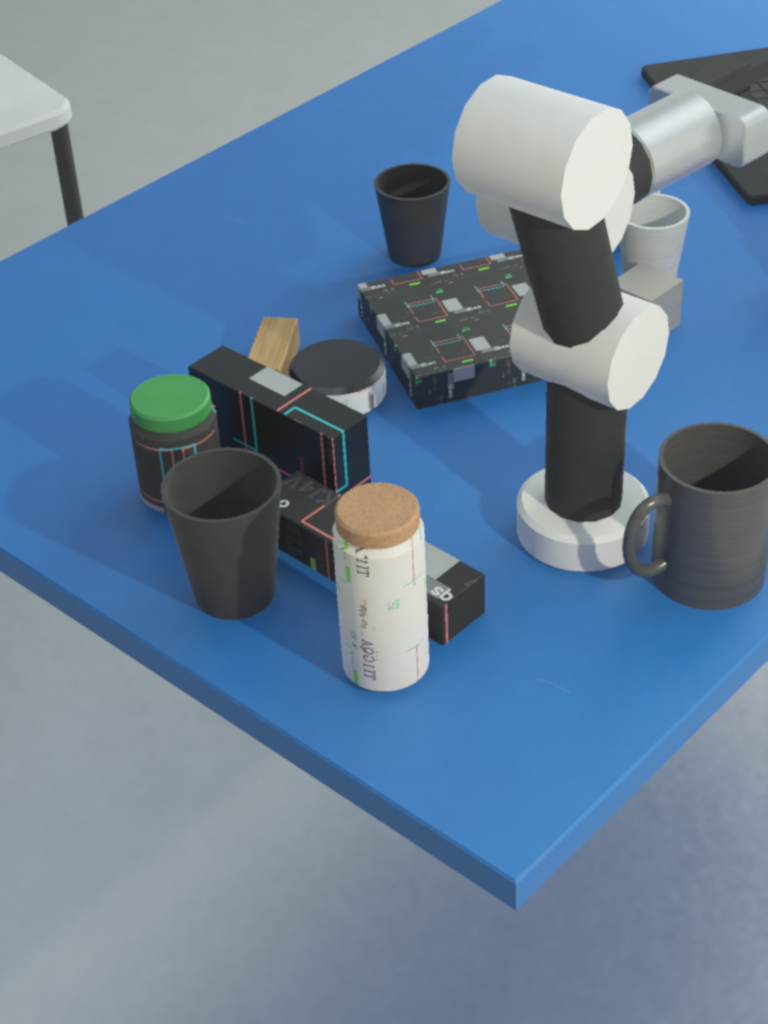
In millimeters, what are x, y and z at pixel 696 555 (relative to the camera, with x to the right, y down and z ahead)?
(230, 32, 1288)

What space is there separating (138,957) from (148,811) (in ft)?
0.705

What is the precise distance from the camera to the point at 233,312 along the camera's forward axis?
1.671 m

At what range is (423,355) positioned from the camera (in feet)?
5.047

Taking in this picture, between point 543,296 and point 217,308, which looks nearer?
point 543,296

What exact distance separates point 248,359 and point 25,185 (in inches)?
81.40

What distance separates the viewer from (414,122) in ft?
6.441

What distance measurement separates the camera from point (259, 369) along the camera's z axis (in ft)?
4.744

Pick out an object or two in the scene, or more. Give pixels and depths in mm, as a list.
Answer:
- box [285, 421]: 1398 mm

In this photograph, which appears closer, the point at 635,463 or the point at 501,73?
the point at 635,463

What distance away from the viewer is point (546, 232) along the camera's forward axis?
3.772 ft

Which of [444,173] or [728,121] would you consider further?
[444,173]

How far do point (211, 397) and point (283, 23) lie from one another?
2660 millimetres

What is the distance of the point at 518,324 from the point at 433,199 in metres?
0.434

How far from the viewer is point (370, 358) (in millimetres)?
1537

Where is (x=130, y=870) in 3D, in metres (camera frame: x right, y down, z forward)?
(-0.297, 0.420, 2.053)

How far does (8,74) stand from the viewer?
8.828 ft

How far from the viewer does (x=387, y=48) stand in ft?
12.443
